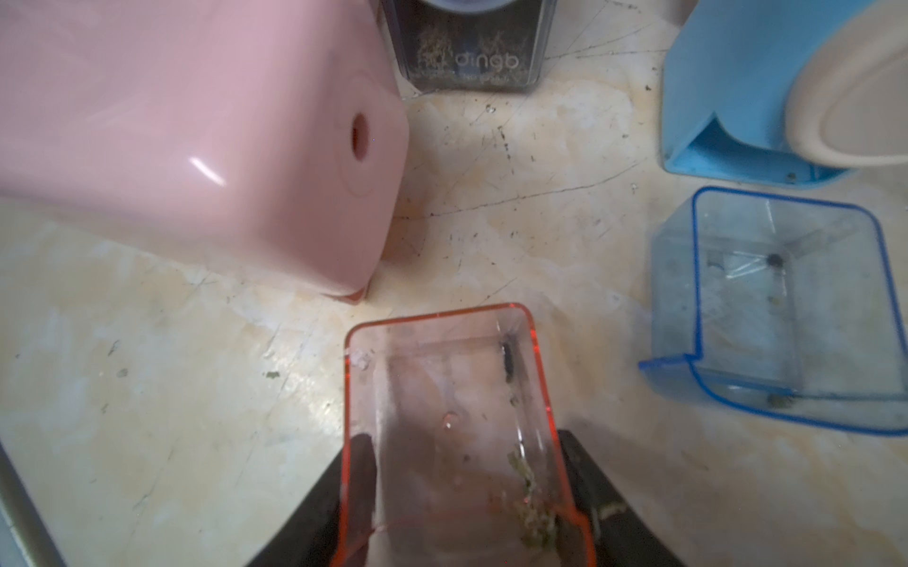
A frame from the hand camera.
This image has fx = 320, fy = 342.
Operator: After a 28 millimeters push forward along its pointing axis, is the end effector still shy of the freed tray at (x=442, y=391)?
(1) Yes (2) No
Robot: (2)
